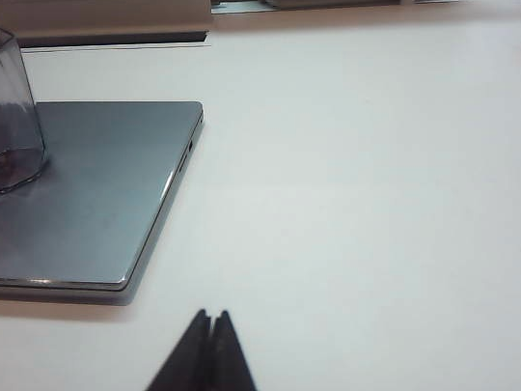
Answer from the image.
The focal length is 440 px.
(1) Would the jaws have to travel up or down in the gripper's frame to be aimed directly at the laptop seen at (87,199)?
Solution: It's down in the gripper's frame.
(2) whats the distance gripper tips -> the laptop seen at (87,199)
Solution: It's 25.0 centimetres.
